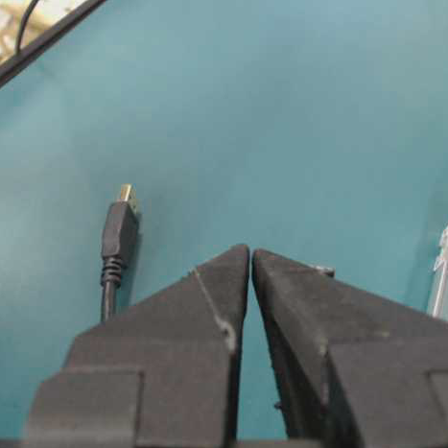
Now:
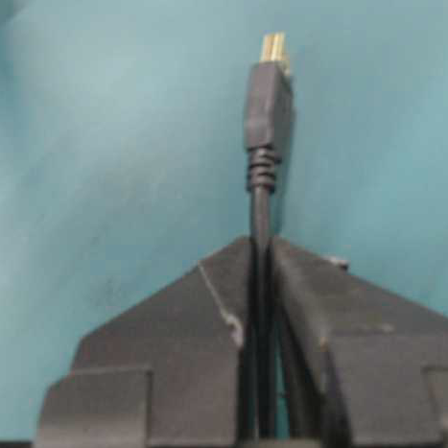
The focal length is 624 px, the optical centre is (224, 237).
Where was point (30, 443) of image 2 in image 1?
on the gripper
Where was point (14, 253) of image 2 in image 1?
out of view
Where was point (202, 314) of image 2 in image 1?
on the gripper
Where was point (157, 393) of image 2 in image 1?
on the gripper
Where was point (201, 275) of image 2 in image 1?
on the gripper
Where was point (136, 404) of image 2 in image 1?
on the gripper
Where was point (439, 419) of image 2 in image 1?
on the gripper
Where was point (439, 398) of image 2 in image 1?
on the gripper
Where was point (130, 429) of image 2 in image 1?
on the gripper
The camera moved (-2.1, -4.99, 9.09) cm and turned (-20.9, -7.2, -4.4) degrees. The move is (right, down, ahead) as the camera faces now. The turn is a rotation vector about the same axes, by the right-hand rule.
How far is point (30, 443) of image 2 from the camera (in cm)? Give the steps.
Match in image 1: it moves with the camera, so can't triangulate
Depth by eye ≈ 7.9 cm
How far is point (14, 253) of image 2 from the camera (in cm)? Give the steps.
Match in image 1: out of view, so can't triangulate
Depth by eye ≈ 14.5 cm
